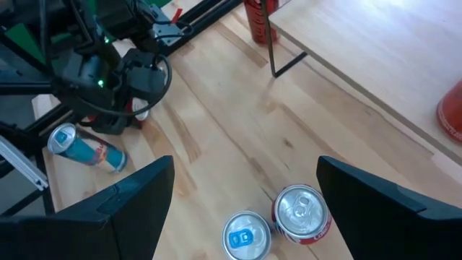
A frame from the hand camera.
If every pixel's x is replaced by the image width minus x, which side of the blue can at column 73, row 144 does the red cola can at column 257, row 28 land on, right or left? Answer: Left.
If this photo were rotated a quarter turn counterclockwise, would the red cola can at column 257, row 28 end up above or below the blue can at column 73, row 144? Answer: Above.
